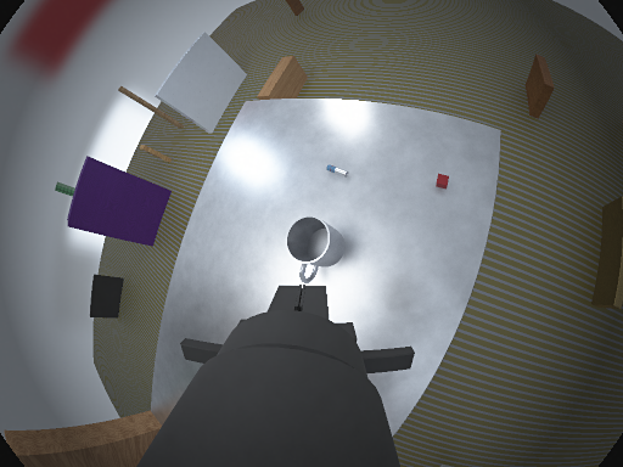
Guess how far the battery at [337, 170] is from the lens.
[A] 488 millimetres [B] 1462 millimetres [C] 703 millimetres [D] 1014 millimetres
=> A
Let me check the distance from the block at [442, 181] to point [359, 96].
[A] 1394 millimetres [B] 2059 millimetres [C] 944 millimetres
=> A
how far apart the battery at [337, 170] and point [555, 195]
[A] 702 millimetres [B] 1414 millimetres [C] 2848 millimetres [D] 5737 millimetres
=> B
